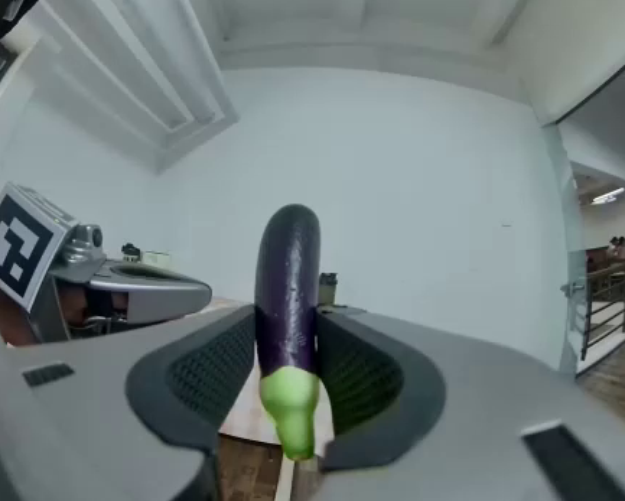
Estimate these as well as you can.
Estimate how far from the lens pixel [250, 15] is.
around 4.4 feet
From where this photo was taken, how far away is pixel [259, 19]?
around 4.6 feet
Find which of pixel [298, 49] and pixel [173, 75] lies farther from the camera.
pixel [298, 49]
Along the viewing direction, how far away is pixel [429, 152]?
around 3.8 feet
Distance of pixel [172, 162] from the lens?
around 4.1 feet
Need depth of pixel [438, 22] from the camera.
around 4.2 feet
